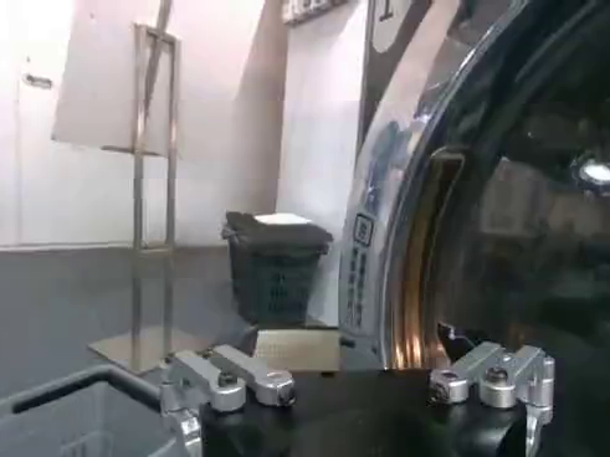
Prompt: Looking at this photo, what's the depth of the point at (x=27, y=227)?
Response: 2.88 metres

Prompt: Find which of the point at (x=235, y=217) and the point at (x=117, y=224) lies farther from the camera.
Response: the point at (x=117, y=224)

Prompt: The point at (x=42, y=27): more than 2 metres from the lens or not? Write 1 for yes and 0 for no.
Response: 1

